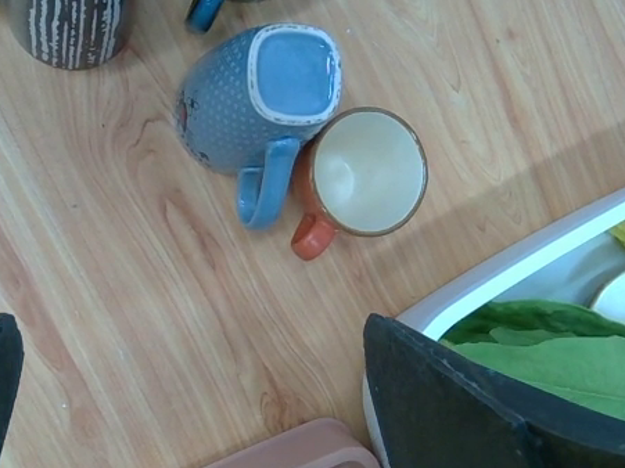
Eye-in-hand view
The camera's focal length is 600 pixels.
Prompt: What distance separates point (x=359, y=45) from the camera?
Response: Depth: 36.9 centimeters.

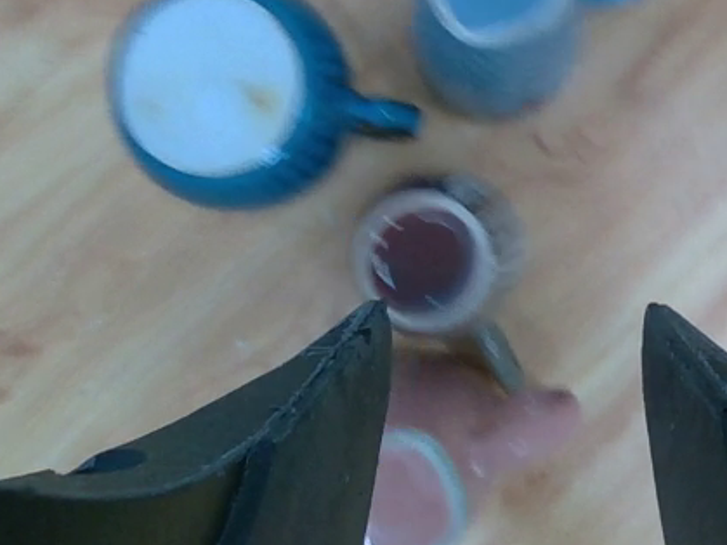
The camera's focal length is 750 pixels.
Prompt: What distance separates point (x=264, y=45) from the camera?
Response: Depth: 25.9 centimeters.

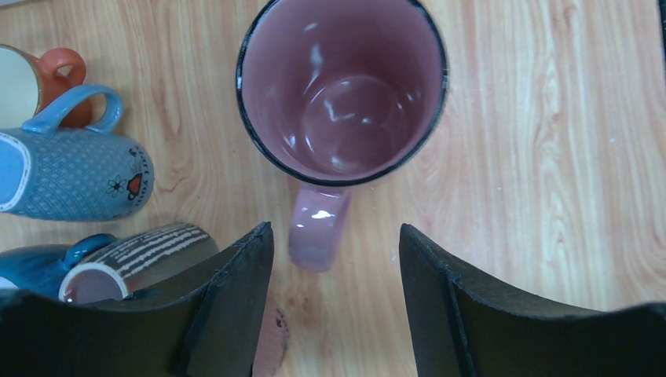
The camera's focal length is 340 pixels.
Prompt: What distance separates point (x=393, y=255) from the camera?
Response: Depth: 25.1 centimeters.

